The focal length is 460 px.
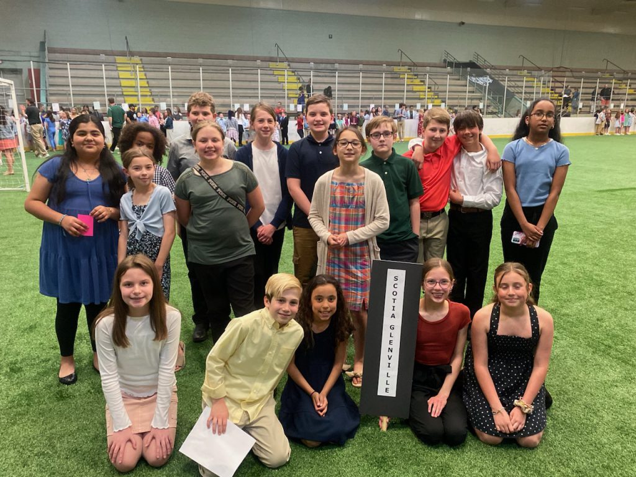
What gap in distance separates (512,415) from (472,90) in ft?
81.5

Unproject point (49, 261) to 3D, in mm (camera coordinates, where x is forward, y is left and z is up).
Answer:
(2768, 1604, -139)

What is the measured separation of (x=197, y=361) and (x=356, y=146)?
5.95 ft

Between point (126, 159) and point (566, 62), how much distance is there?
111ft

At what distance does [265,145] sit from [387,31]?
2564 centimetres

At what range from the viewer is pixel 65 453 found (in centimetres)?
231

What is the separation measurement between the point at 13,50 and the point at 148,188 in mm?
22341

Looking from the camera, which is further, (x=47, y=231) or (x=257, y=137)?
(x=257, y=137)

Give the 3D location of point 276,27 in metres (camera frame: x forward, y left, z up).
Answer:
(24.00, 2.14, 10.95)

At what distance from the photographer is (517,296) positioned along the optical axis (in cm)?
243

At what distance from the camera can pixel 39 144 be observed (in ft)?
46.4

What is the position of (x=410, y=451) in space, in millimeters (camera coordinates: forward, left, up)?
(2314, -460, -1065)

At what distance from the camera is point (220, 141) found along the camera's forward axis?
106 inches

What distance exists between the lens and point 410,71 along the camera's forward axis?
25625 millimetres

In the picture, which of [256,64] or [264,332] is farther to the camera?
[256,64]

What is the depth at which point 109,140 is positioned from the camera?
649 inches

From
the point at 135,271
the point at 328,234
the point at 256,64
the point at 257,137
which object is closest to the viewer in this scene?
the point at 135,271

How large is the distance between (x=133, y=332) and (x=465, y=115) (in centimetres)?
244

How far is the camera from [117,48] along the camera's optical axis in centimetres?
2169

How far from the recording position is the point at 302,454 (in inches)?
91.4

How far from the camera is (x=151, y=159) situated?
9.24 ft

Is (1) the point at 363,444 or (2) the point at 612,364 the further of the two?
(2) the point at 612,364

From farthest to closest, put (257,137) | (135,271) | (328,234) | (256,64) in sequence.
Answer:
(256,64) > (257,137) > (328,234) > (135,271)
